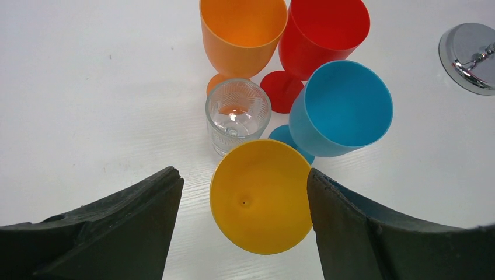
From the camera's view, the orange goblet located at (243, 23) is on which side of the red cup located at (327, 29): right or left?
left
For an observer opposite the camera and looking at it, does the orange goblet located at (243, 23) appear to the left of the red cup located at (327, 29)?
no
